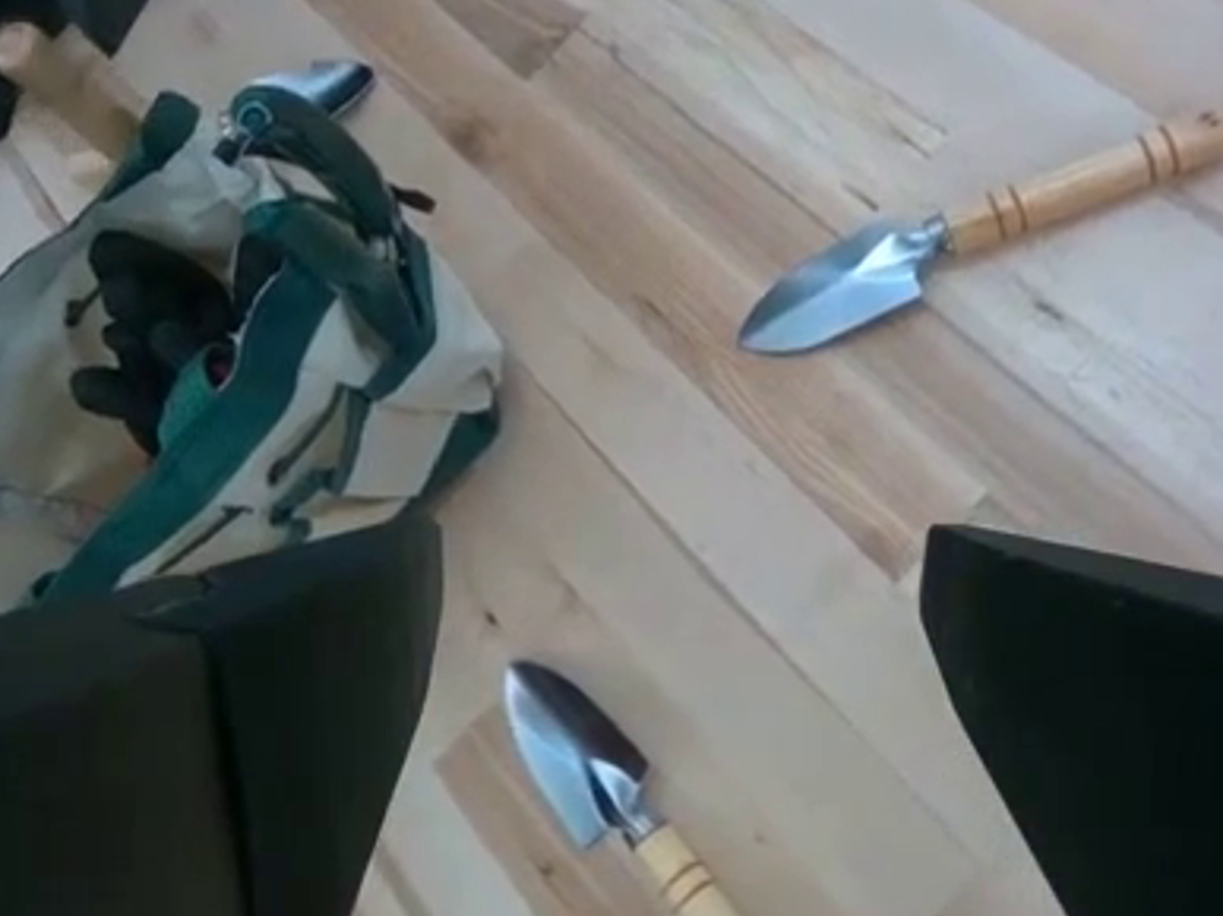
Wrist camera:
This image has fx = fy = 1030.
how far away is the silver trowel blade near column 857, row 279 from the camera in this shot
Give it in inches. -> Estimated at 15in.
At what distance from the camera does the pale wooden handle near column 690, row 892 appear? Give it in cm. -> Depth: 33cm.
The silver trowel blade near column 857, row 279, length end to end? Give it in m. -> I'd say 0.08m.
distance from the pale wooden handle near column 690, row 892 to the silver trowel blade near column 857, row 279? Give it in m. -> Roughly 0.22m in a straight line.
